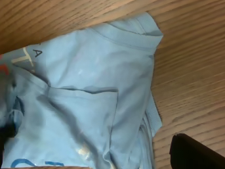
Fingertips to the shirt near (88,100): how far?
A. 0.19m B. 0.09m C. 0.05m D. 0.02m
A. 0.19m
